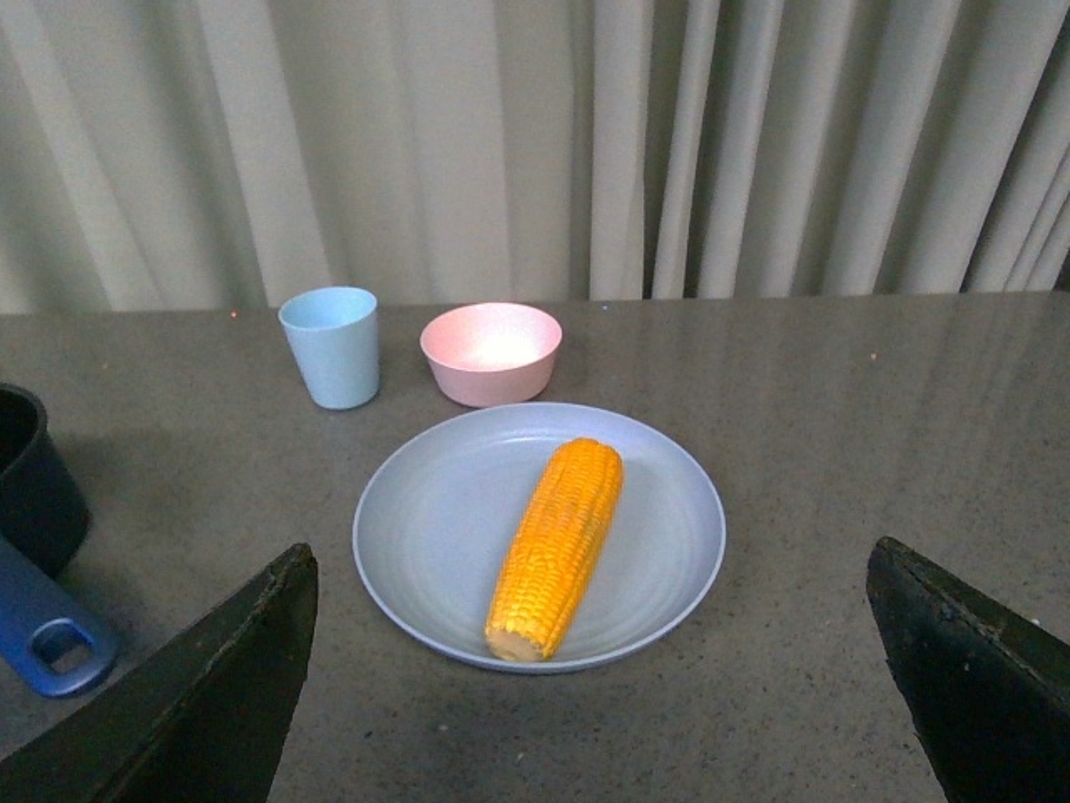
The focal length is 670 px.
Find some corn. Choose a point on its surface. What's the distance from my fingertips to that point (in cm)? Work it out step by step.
Where the fingertips would meet: at (587, 559), depth ≈ 10.0 cm
Corn: at (555, 544), depth ≈ 35.4 cm
Forward = object depth − fingertip depth = 35.4 − 10.0 = 25.4 cm
Right of the fingertips ≈ 0.3 cm
Down from the fingertips ≈ 4.9 cm
Straight-line distance = √(forward² + right² + down²) = √(25.4² + 0.3² + 4.9²) = 25.9 cm
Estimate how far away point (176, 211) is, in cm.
65.2
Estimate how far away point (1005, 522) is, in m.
0.43
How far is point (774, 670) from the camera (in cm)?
34.2
